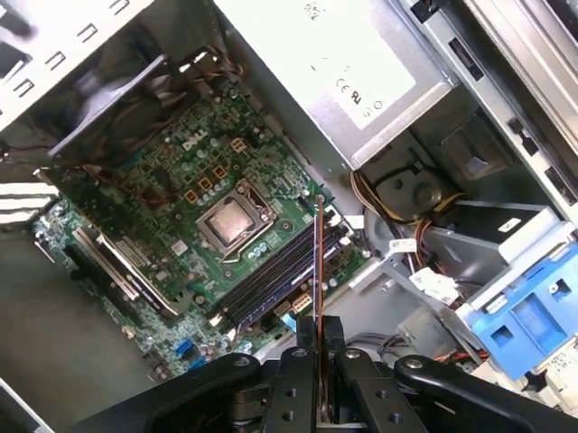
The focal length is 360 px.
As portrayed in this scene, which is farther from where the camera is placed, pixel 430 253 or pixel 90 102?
pixel 430 253

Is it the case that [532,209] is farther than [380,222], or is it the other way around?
[380,222]

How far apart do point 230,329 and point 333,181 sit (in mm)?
178

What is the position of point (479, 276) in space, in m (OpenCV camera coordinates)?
(0.155, 0.046, 0.289)

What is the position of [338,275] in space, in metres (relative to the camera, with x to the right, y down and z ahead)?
(0.049, 0.056, 0.362)

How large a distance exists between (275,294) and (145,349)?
0.479 ft

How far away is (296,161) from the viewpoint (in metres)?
0.35

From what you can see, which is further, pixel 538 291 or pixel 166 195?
pixel 166 195

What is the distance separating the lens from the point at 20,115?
0.19 m

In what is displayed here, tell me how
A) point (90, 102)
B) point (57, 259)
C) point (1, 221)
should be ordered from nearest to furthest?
point (90, 102) < point (1, 221) < point (57, 259)

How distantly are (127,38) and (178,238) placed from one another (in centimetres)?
19.8

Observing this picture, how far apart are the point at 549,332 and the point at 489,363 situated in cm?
4.0

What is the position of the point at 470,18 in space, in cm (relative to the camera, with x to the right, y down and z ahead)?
(9.8, -11.0, 19.1)

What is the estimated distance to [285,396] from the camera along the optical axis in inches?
3.50

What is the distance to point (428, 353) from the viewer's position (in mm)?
327

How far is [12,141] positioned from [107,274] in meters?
0.17

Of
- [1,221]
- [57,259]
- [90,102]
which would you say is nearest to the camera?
[90,102]

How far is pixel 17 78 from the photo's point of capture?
0.606 feet

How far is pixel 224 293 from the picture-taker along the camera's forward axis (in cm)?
35.8

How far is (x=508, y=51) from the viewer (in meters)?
0.19

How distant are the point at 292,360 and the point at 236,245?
244mm

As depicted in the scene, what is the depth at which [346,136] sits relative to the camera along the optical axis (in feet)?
0.68

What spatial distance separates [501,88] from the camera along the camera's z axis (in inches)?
7.79
